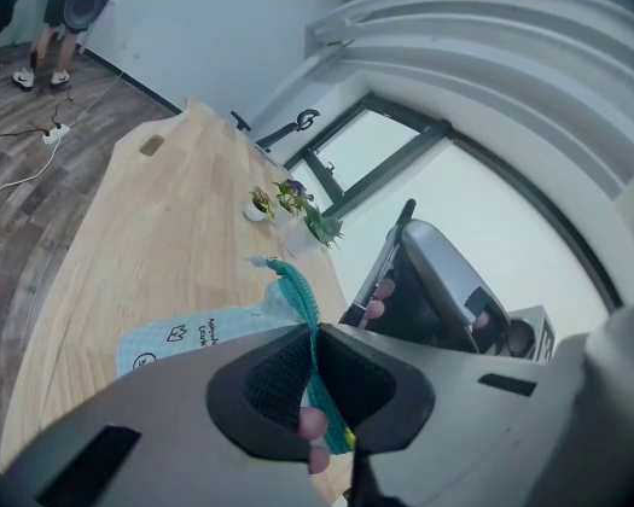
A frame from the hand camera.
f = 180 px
From where the picture was taken, the surface at (x=236, y=296) is about 29.1 cm away.
From where the picture was taken, the surface at (x=195, y=104) is about 57.7 cm away.
The depth at the surface at (x=347, y=128) is 150.6 cm.
